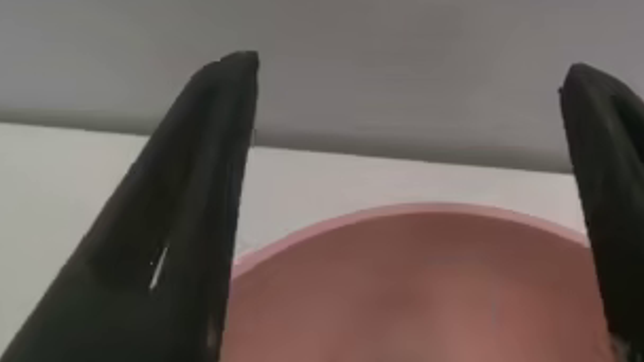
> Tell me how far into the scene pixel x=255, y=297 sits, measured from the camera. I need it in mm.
172 mm.
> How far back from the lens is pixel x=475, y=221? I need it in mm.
177 mm.
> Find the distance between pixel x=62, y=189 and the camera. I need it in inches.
10.4 in.
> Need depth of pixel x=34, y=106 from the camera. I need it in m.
0.276 m.
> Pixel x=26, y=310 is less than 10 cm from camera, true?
No.
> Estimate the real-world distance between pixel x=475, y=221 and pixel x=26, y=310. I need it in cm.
15.7 cm.
